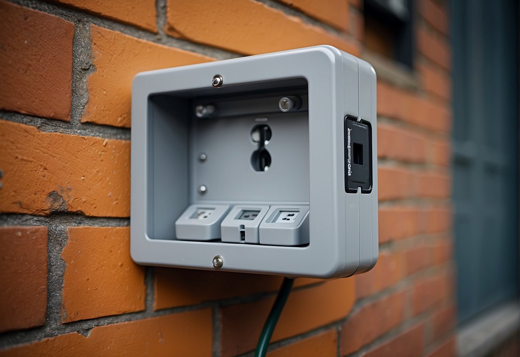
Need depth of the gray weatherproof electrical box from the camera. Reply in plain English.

Around 91.4 centimeters.

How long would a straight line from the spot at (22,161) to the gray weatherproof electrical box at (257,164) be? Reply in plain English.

25.0 centimeters or so.

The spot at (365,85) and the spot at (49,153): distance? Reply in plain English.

approx 32.2 centimeters

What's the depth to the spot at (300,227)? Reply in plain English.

I'd say 81.9 centimeters.

